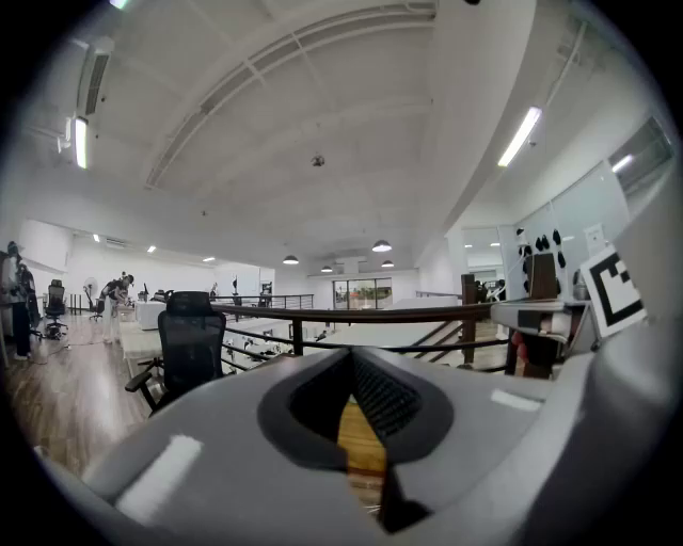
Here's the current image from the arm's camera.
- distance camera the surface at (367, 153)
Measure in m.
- ~2.460 metres
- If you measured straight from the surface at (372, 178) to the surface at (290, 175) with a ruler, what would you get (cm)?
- ~170.9 centimetres
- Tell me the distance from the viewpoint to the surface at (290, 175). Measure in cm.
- ~288.6 centimetres
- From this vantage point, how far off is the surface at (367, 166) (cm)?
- ~278.9 centimetres
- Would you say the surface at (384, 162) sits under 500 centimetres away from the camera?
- Yes
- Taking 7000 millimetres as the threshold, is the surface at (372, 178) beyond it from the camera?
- No
